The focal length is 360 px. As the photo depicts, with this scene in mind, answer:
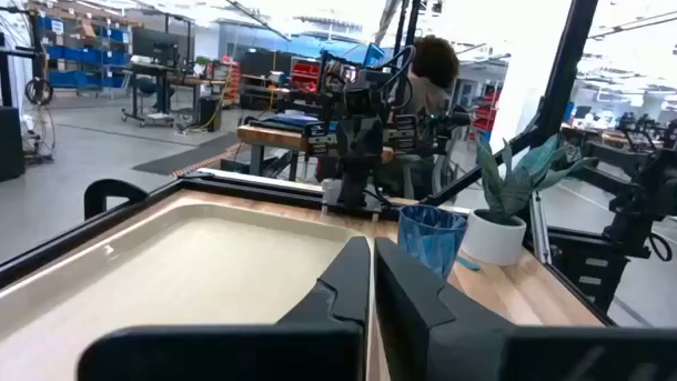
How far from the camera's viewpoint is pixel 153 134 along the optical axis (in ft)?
16.320

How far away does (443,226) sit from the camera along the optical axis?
0.482 metres

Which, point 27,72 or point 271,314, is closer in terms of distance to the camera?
point 271,314

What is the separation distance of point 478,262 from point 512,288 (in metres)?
0.082

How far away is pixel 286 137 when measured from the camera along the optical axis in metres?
1.748

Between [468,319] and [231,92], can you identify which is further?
[231,92]

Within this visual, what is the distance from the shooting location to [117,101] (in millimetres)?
6161

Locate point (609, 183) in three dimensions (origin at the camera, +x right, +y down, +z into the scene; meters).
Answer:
(0.623, -0.015, 0.804)

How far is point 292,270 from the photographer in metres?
0.508

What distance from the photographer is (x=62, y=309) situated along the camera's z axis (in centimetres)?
36.7

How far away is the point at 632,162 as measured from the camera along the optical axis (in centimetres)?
75.3

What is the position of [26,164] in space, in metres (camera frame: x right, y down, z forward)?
(-2.746, -0.225, 3.190)

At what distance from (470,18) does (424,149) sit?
496.9 centimetres

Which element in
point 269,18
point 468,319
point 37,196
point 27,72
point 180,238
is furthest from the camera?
point 269,18

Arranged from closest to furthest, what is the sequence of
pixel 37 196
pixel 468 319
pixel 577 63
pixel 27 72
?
pixel 468 319
pixel 577 63
pixel 37 196
pixel 27 72

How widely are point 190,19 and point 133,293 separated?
6.037 m

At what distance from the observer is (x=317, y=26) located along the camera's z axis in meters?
5.184

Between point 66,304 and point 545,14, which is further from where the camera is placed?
point 545,14

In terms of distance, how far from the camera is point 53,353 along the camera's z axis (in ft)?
1.019

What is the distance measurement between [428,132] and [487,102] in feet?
16.106

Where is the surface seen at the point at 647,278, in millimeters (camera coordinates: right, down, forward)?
(2532, 718, 2849)

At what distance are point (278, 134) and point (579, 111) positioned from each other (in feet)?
15.376

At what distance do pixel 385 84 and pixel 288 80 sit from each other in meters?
5.011
